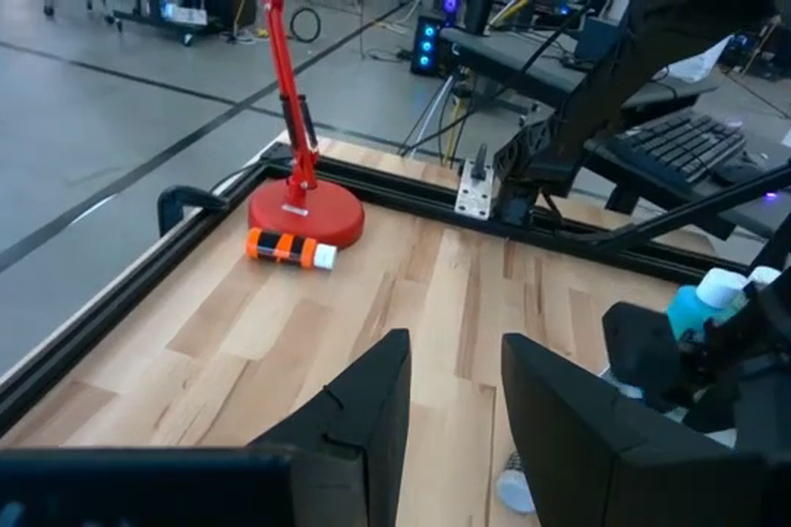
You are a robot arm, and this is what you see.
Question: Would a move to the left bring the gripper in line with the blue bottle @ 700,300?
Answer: No.

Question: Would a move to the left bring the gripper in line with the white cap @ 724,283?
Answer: No.

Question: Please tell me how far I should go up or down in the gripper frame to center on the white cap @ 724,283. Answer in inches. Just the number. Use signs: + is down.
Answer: 3.5

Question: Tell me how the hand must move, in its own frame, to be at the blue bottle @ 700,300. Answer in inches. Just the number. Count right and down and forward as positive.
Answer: (9.2, 4.2, 10.7)

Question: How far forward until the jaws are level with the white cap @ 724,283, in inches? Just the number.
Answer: 10.4

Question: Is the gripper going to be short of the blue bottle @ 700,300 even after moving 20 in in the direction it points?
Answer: No.

